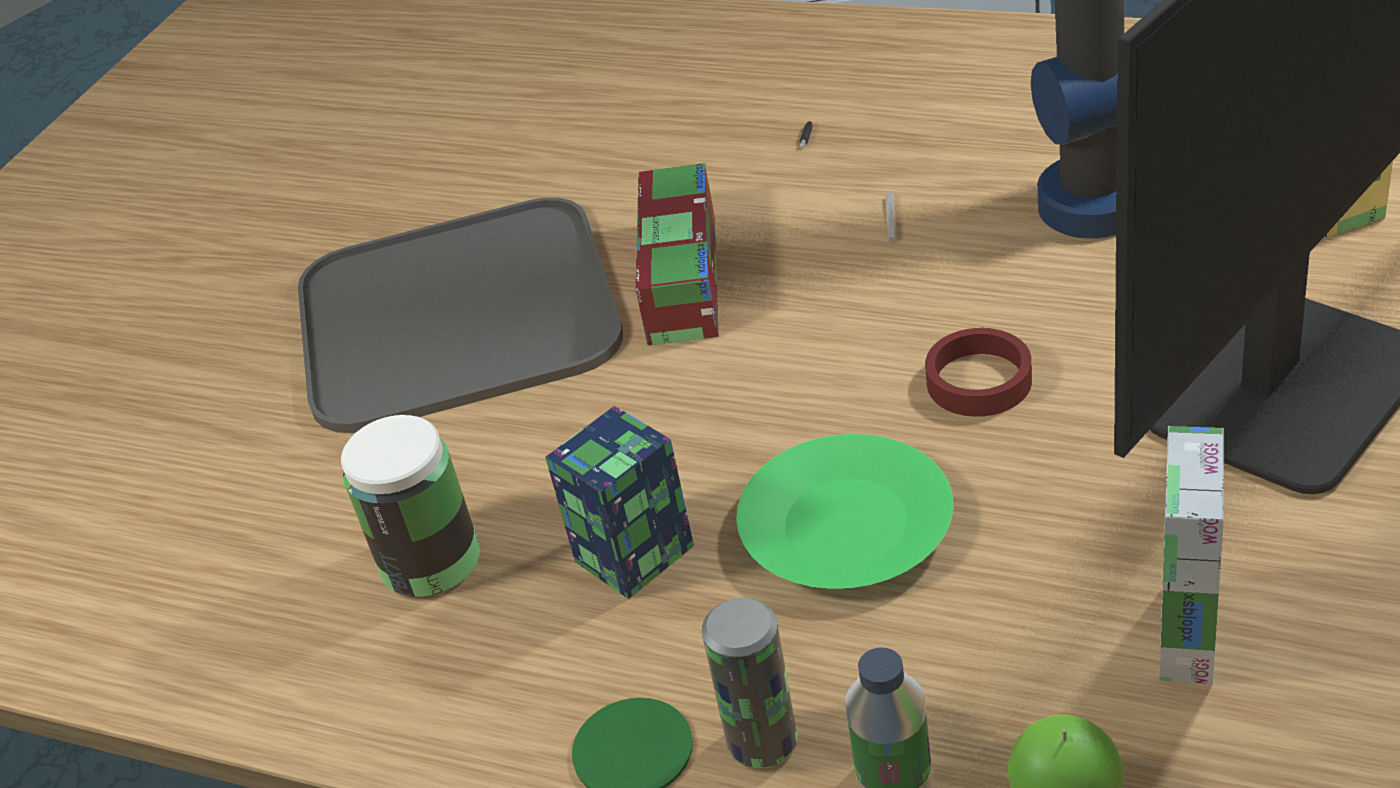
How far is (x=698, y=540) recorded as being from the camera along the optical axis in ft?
4.782

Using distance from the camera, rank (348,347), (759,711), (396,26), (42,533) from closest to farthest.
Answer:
1. (759,711)
2. (42,533)
3. (348,347)
4. (396,26)

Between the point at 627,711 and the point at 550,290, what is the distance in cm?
55.5

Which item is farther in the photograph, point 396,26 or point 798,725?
point 396,26

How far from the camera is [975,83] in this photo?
75.85 inches

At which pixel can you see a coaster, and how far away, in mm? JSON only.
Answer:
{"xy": [632, 745], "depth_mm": 1301}

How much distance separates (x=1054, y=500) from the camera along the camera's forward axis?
1.431 m

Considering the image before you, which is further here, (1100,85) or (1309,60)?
(1100,85)

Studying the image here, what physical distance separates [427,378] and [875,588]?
1.708 feet

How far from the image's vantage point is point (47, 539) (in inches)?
62.27

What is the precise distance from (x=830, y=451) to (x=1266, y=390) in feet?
1.216

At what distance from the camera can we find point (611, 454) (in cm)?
136.9

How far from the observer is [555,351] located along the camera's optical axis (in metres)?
1.673

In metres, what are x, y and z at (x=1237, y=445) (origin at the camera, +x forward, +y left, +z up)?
(1.433, -0.443, -0.042)

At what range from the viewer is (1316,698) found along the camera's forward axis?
1.246 metres

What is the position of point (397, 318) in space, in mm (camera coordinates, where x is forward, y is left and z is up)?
(1752, 305, 76)

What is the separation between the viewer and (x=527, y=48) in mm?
2138

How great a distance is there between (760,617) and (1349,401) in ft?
1.898

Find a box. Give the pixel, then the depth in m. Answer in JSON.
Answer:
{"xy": [676, 255], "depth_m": 1.649}
